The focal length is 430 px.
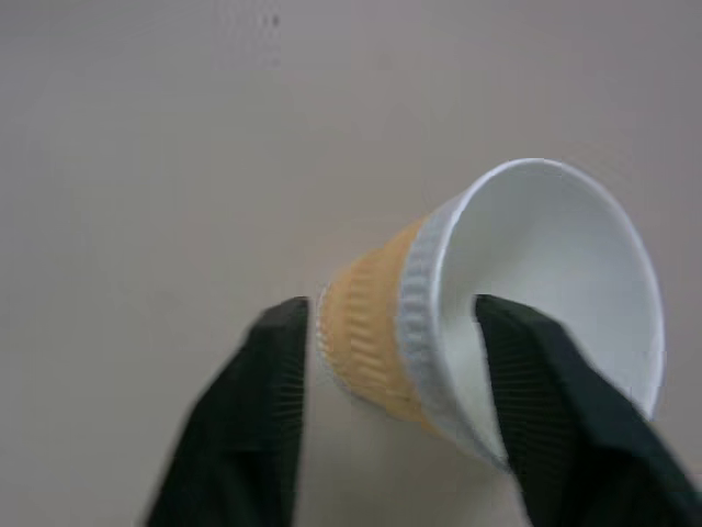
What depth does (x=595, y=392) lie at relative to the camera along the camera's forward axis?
64mm

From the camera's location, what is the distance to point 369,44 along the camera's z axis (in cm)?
20.1

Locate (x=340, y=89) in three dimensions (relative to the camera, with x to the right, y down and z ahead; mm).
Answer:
(-2, -77, 189)

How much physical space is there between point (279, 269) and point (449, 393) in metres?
0.091

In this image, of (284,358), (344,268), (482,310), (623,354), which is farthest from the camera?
(344,268)

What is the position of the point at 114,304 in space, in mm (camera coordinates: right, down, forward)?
(-71, 12, 133)

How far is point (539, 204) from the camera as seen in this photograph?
118 millimetres

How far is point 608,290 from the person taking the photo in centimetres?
12.7

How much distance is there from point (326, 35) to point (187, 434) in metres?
0.179

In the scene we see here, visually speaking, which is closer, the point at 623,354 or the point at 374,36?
the point at 623,354

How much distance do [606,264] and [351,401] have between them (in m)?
0.096

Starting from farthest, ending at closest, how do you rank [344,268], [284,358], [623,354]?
[344,268] → [623,354] → [284,358]

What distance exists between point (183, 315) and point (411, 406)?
0.261 feet

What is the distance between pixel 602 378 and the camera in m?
0.067

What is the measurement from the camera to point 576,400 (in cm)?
6.3

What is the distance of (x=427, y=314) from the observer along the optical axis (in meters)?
0.090

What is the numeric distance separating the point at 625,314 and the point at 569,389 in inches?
3.02

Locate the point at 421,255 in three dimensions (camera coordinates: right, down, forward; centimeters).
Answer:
(1.7, -0.2, 9.8)

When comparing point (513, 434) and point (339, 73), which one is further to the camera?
point (339, 73)

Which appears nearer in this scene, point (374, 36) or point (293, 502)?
point (293, 502)

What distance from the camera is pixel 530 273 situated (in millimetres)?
141

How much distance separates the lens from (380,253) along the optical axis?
13.1 cm
